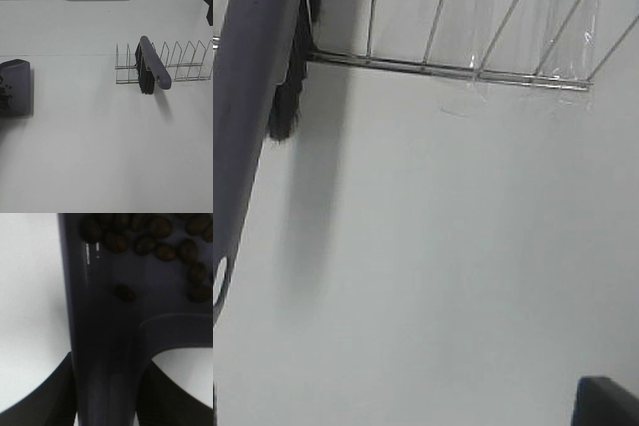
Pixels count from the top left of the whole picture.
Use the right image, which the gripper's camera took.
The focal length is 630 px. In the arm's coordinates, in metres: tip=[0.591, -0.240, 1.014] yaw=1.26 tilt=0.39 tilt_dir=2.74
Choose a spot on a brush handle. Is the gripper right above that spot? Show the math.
Brush handle: at (228, 180)
Going straight down, the gripper lands at: (365, 317)
Offset right in the image ≈ -0.062 m
Offset up in the image ≈ 0.068 m
Image right, in the arm's axes = (cos(yaw), sin(yaw)) = (cos(1.26), sin(1.26)) = (0.306, 0.952)
Image up, in the arm's axes = (-sin(yaw), cos(yaw)) = (-0.952, 0.306)
Move = offset right × image right + offset up × image up = -0.062 × (0.306, 0.952) + 0.068 × (-0.952, 0.306) = (-0.084, -0.038) m
Goal = tip + move = (0.591, -0.240) + (-0.084, -0.038) = (0.507, -0.278) m
Length of the move = √((-0.084)² + (-0.038)²) = 0.092 m
Lined up (within 0.02 m)? 0.092 ≥ 0.02, so no
